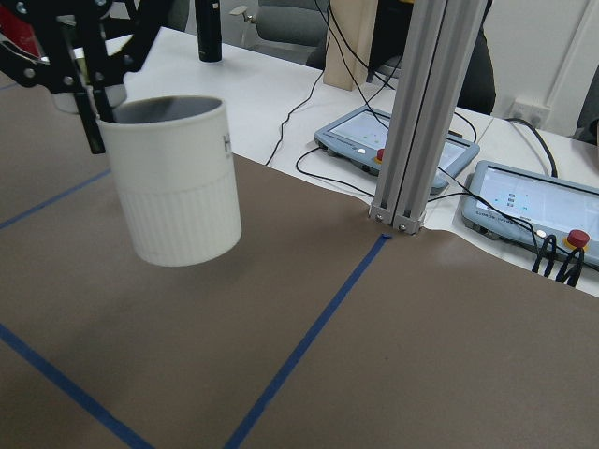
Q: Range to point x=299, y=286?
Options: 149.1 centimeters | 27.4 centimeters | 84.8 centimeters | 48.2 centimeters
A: 48.2 centimeters
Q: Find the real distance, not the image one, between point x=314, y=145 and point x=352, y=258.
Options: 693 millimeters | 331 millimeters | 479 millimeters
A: 479 millimeters
